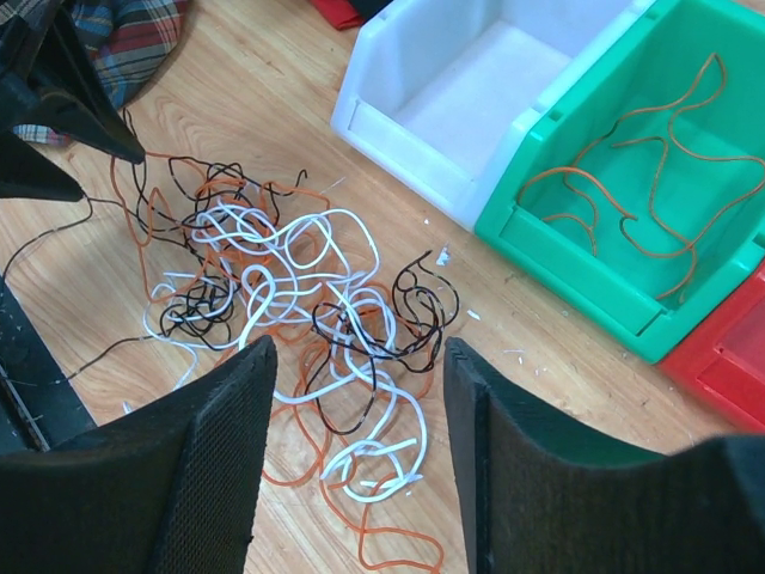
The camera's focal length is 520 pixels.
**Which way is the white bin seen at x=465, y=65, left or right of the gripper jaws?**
right

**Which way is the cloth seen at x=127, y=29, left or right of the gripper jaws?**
left

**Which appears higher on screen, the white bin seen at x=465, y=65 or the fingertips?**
the white bin seen at x=465, y=65

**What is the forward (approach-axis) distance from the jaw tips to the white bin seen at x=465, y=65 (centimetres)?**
29.1 centimetres

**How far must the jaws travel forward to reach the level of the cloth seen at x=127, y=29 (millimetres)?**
320 millimetres

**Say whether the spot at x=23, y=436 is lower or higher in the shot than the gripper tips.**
lower

